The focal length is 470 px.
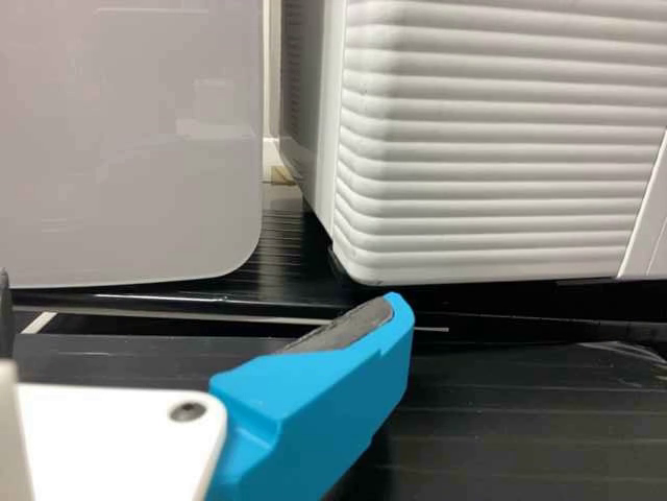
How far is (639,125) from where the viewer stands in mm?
231

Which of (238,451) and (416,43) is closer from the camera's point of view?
(238,451)

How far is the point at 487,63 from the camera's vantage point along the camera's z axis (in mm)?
209

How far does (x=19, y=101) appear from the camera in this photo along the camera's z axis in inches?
9.01

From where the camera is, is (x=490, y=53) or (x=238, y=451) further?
(x=490, y=53)

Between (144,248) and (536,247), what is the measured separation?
222mm

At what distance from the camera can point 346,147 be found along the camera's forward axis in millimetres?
239

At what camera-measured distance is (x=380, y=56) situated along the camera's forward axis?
201 mm

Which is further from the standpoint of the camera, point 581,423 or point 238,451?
point 581,423

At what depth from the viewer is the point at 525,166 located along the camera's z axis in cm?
23.3

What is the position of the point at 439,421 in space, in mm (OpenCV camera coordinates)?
(49, 80, 220)

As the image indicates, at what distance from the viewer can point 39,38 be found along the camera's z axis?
0.718 feet

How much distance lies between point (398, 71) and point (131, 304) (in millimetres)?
201

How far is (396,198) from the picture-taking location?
23.1 cm

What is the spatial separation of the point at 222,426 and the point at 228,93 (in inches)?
8.13

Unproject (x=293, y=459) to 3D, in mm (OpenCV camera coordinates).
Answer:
(-7, 39, 87)

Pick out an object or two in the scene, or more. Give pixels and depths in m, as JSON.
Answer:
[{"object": "ribbed white cabinet", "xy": [490, 157], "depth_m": 0.229}]

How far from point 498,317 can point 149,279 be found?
216 mm
